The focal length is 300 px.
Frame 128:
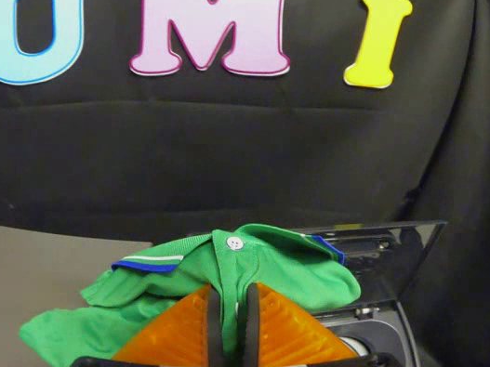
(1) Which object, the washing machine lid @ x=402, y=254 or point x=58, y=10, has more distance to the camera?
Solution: point x=58, y=10
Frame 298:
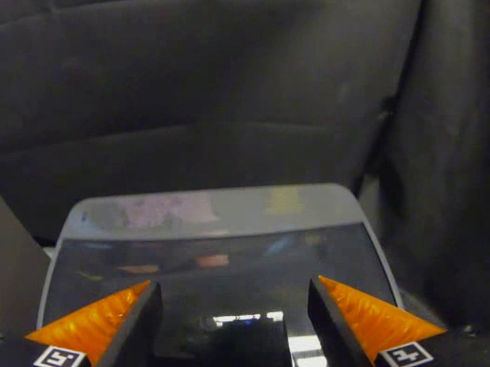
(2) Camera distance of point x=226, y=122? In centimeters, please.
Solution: 70.5
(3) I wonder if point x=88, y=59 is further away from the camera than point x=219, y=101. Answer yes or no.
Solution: no
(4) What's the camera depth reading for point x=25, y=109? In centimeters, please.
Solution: 55.6
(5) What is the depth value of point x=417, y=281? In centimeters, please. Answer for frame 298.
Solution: 83.6
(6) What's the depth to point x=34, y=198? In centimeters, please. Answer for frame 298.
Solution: 73.2
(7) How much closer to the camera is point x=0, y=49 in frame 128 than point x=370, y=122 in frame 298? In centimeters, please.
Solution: 32.3
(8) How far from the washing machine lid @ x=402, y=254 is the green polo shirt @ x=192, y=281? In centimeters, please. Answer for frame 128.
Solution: 36.4
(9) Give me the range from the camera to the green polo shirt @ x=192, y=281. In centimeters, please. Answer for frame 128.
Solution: 14.5
